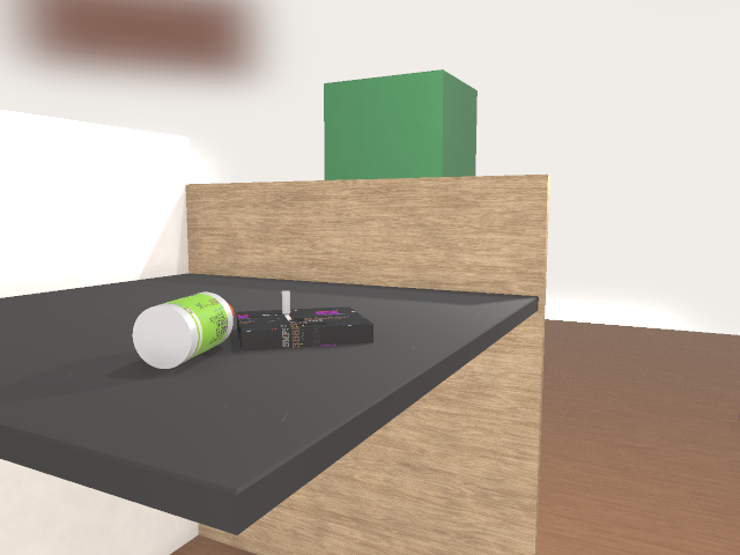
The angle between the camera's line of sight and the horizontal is 7°.
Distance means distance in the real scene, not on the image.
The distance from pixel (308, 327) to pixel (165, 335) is 6.9 in.
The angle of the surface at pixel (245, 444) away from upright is 90°.
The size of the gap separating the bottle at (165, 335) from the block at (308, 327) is 0.3 in.
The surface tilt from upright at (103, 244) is 0°.
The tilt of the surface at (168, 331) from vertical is 0°.
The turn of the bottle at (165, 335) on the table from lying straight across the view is 79°.
